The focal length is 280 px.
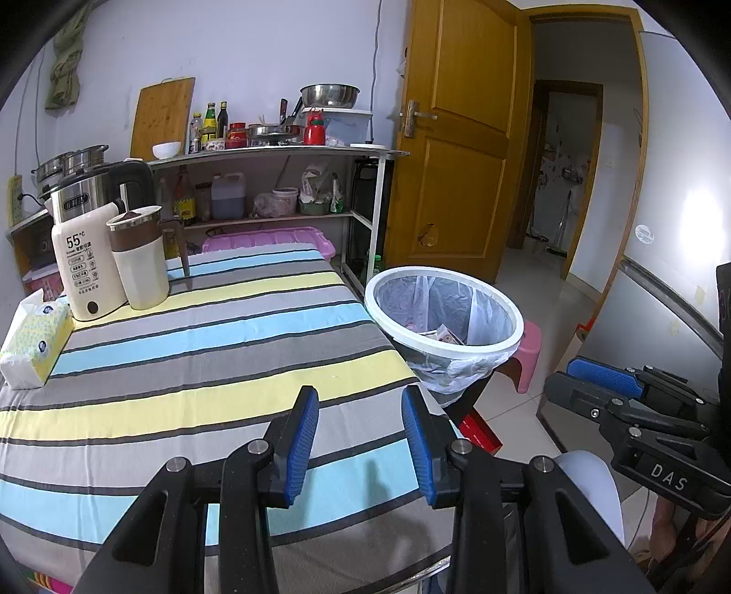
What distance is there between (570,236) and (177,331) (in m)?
4.06

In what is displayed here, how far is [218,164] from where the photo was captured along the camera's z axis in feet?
3.45

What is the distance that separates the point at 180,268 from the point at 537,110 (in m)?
3.26

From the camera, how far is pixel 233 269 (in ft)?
1.45

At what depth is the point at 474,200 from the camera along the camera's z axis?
1.32 metres

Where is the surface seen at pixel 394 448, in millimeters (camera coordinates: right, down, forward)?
(26, 101, 203)

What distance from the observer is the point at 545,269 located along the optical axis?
228.3 cm

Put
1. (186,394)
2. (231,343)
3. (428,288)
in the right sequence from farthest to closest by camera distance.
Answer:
(428,288) → (231,343) → (186,394)

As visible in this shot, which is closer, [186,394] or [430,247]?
[186,394]

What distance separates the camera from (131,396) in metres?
0.20

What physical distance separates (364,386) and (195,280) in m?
0.34

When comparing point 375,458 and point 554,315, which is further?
point 554,315

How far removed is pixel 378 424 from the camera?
8.75 inches

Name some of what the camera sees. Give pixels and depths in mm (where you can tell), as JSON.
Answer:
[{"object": "brown-lidded cup", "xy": [140, 261], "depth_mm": 284}, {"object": "white-rimmed trash bin", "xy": [512, 338], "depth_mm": 328}, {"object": "white thermos", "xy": [87, 270]}, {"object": "striped tablecloth", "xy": [183, 366], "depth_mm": 248}, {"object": "tissue pack", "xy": [34, 343]}, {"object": "kitchen shelf", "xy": [274, 156]}]

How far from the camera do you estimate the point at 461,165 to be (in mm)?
1182

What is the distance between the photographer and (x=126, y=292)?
0.992 ft

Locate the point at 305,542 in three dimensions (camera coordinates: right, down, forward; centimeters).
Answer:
(-3.6, 14.0, 13.3)

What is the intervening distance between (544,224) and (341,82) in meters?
2.87
